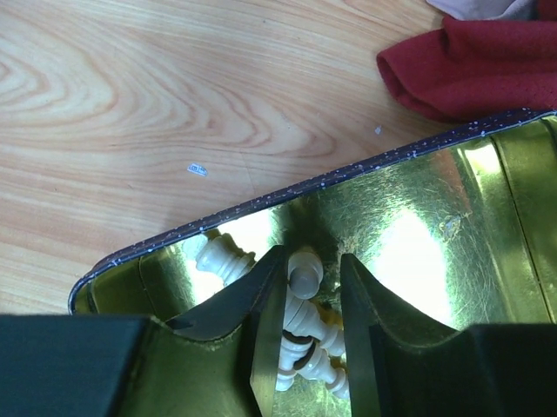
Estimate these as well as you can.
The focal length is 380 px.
please estimate depth for the surface at column 471, row 44
Tell me briefly.
Answer: Approximately 0.141 meters.
please estimate depth for the surface at column 403, row 92
Tell me briefly.
Answer: Approximately 0.153 meters.
please estimate depth for the surface at column 72, row 157
Tell me briefly.
Answer: Approximately 0.179 meters.
please estimate depth for the surface at column 123, row 129
Tell me briefly.
Answer: Approximately 0.176 meters.
please estimate depth for the surface at column 361, row 298
Tell me briefly.
Answer: Approximately 0.092 meters.
